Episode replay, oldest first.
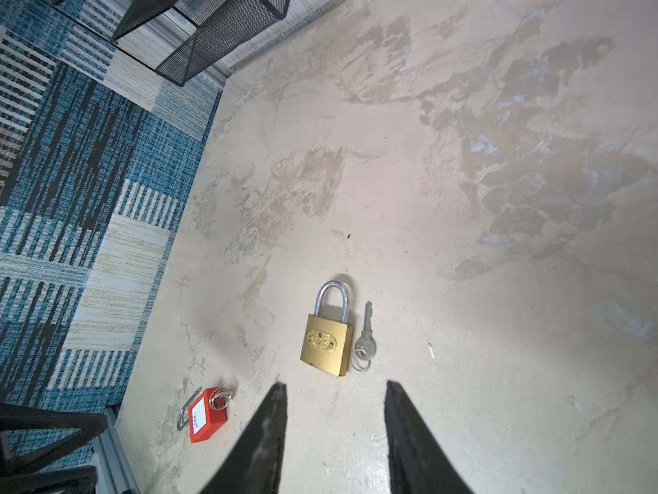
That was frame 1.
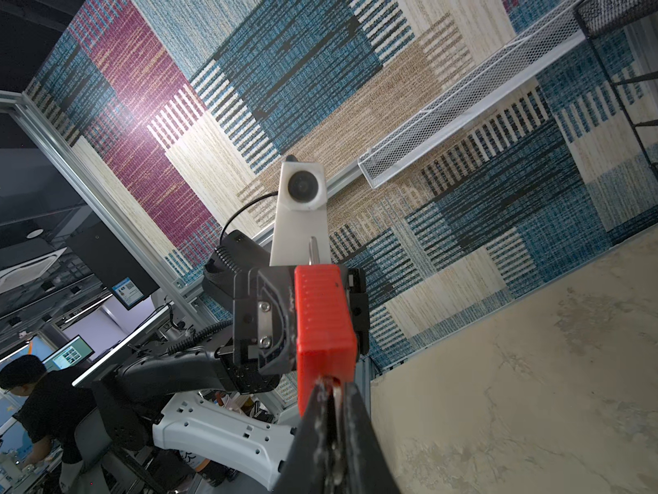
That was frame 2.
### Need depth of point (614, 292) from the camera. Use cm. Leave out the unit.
43.2

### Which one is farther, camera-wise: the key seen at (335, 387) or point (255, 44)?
point (255, 44)

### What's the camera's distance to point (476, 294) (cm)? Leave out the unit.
62.6

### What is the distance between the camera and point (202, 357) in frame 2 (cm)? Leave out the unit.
32.5

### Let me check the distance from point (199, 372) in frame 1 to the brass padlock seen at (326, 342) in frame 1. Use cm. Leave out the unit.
24.6

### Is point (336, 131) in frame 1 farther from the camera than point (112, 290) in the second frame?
no

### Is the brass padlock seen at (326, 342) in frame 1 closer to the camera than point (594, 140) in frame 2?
yes

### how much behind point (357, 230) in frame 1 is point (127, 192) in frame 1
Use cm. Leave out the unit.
30.9

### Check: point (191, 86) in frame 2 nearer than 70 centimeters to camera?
yes

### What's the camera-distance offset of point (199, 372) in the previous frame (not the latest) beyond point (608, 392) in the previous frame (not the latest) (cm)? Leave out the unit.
25.2

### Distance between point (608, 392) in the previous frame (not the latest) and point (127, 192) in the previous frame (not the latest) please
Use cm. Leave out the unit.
72.7

